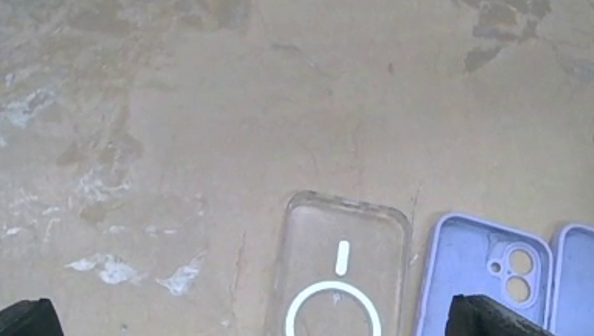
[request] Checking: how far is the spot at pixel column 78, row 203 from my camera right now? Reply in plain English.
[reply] The depth of the spot at pixel column 78, row 203 is 37.3 cm.
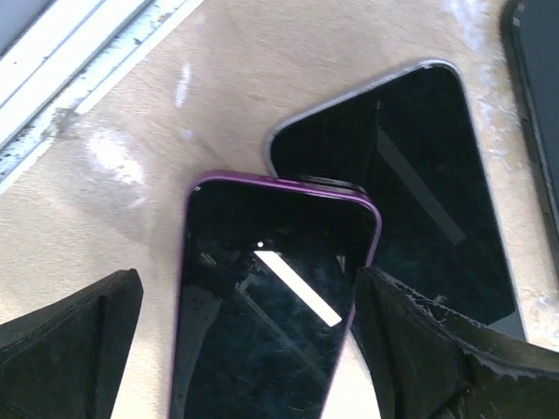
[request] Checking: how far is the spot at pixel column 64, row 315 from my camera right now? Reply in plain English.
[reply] The depth of the spot at pixel column 64, row 315 is 9.4 cm.
